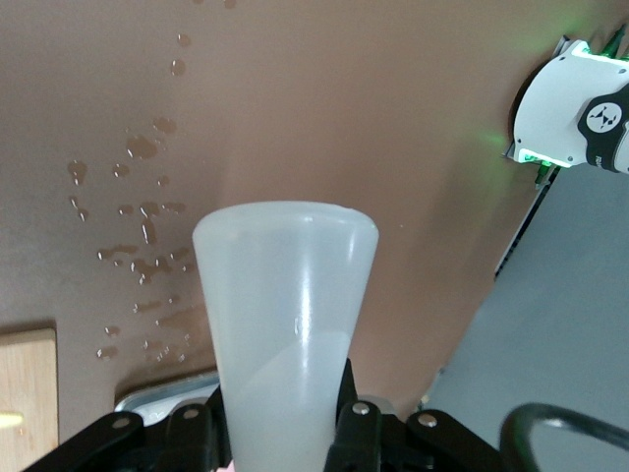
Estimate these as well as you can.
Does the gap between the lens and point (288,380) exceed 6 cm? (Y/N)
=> Y
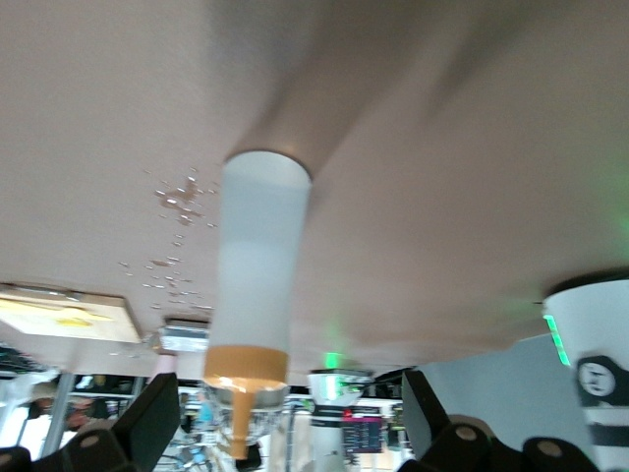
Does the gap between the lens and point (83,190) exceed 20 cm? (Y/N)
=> Y
